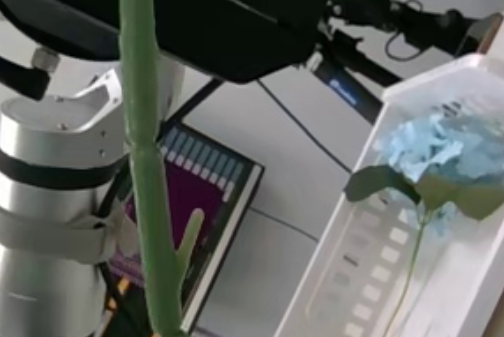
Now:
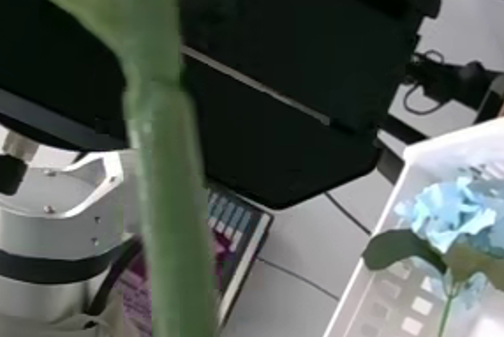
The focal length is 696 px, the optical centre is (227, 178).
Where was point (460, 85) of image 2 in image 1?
[439, 32]
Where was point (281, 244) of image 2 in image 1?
[271, 194]
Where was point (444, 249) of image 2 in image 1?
[416, 179]
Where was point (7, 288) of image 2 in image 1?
[28, 194]
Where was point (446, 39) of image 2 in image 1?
out of view
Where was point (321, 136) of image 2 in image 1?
[271, 32]
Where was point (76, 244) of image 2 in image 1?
[86, 155]
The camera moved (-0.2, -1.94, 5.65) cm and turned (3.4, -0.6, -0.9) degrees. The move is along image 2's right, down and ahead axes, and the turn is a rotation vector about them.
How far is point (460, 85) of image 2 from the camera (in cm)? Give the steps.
Match in image 1: (439, 32)
Lens distortion: small
Without the rotation = (439, 32) rotated by (-3.4, 0.6, 0.9) degrees = (447, 78)
Parallax in x = 447 - 460 = -13 px
Pixels from centre = 447 - 227 = 220 px
Depth = (focal length * move right - pixels from centre * move ahead) / parallax = (696 * (-0.2) - 220 * 5.65) / (-13) = (-139.2 - 1243) / (-13) = -1382.2 / (-13) = 106.3 cm
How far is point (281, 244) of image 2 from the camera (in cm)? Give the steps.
Match in image 1: (271, 194)
Lens distortion: small
Without the rotation = (271, 194) rotated by (-3.4, 0.6, 0.9) degrees = (278, 236)
Parallax in y = 236 - 244 = -8 px, too small to triangulate
Depth by eye: about 229.0 cm
